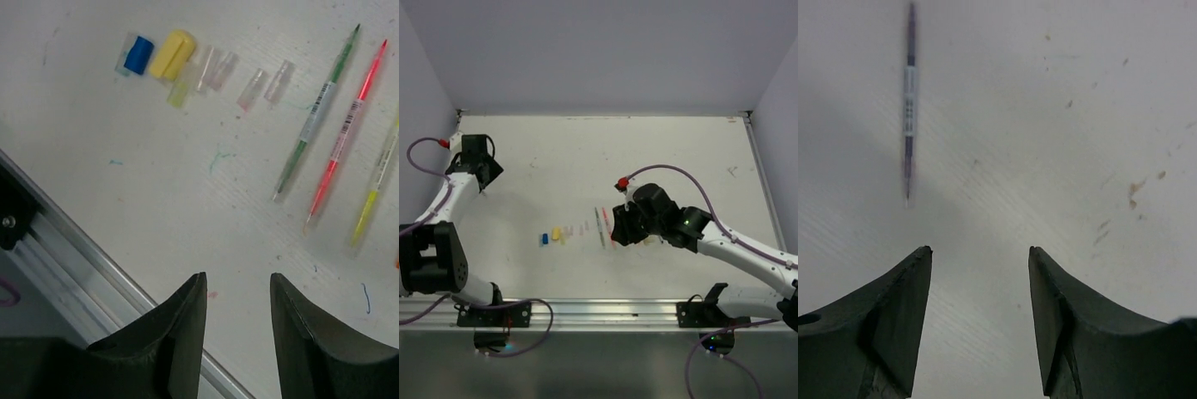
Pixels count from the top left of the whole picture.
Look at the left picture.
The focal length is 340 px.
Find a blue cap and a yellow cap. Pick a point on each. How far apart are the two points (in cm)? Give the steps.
Blue cap: pixel (137, 54), depth ≈ 30.2 cm
Yellow cap: pixel (172, 54), depth ≈ 28.6 cm
Gap across the image ≈ 3.5 cm
Depth gap = 30.2 - 28.6 = 1.6 cm
Straight-line distance = √(gap across the image² + depth gap²) = √(3.5² + 1.6²) = 3.8 cm
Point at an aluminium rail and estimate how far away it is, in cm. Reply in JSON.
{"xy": [88, 267], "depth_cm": 35.0}
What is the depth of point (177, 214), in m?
0.31
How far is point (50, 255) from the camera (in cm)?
36.6
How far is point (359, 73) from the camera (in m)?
0.25
